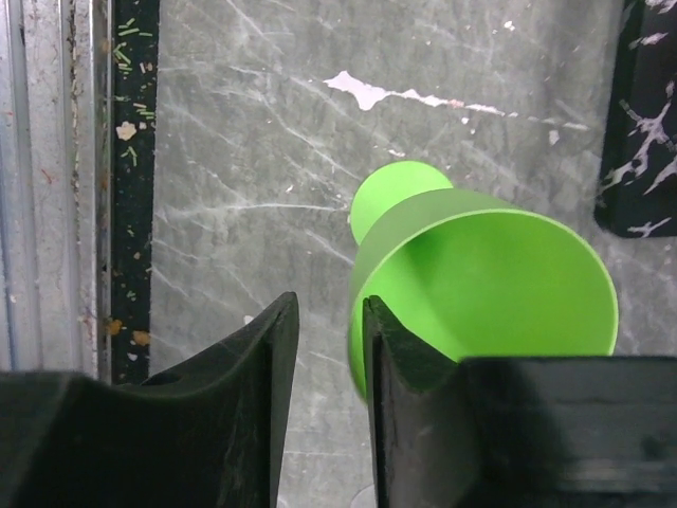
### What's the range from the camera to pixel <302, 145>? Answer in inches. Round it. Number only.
11

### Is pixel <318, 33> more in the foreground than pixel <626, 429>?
No.

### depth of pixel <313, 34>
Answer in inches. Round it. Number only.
10

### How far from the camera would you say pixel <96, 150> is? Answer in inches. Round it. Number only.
11

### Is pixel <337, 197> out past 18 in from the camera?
No.

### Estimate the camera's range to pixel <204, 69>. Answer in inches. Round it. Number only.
10

